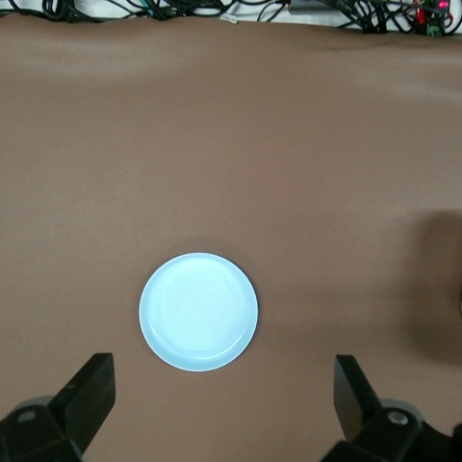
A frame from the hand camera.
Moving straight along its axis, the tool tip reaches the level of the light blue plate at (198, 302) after 43 centimeters.
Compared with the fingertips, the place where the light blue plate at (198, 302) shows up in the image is higher.
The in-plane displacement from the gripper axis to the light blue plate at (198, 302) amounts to 7 centimeters to the left and 8 centimeters down.
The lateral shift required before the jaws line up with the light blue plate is 7 centimeters to the left.
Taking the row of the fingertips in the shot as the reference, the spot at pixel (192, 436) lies below it.
